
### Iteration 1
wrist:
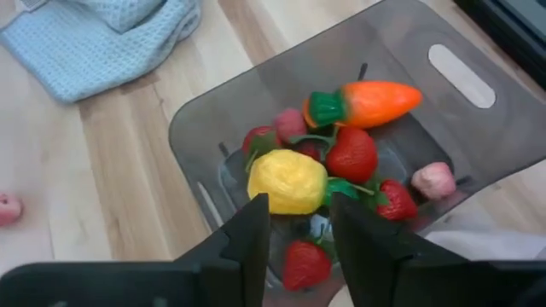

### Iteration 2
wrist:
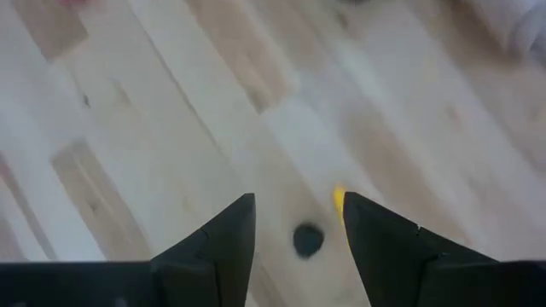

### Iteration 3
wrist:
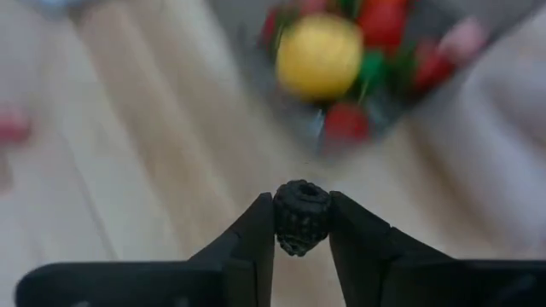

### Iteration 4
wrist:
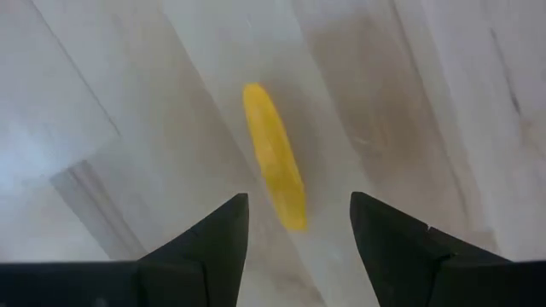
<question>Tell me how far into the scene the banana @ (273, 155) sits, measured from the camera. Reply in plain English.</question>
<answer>Close to 4.4 inches.</answer>
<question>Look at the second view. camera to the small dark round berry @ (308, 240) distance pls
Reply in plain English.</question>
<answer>About 8.8 inches.</answer>
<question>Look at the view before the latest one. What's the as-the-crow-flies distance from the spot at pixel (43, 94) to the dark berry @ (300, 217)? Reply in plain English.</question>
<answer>I get 9.7 inches.</answer>
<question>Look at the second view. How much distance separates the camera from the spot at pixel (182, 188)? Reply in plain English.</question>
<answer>I'd estimate 9.2 inches.</answer>
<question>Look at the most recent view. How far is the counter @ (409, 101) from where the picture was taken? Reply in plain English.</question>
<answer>It's roughly 4.5 inches from the lens.</answer>
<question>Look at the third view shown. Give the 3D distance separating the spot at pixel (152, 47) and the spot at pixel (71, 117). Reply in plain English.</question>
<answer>3.4 inches</answer>
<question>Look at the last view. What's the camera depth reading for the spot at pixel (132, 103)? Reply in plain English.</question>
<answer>Around 4.6 inches.</answer>
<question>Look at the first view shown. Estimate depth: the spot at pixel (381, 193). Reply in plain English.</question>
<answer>7.9 inches, roughly.</answer>
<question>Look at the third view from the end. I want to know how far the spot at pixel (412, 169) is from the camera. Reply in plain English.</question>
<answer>Somewhere near 8.8 inches.</answer>
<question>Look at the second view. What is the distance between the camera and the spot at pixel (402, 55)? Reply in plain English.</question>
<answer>About 9.0 inches from the camera.</answer>
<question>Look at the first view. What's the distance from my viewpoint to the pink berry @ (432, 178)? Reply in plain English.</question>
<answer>Close to 8.1 inches.</answer>
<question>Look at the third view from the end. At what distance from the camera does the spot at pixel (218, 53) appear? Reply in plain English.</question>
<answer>The depth is 9.4 inches.</answer>
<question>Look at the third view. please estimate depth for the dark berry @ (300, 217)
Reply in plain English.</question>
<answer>3.7 inches from the camera.</answer>
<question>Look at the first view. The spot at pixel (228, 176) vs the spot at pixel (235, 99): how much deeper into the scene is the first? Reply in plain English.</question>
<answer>1.8 inches farther.</answer>
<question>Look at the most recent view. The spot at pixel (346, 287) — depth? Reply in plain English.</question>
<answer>5.5 inches from the camera.</answer>
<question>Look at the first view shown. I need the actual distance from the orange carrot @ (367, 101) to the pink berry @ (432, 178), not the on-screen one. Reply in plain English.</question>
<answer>3.0 inches</answer>
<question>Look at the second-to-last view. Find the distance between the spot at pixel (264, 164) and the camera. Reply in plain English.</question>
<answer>The spot at pixel (264, 164) sits about 8.1 inches away.</answer>
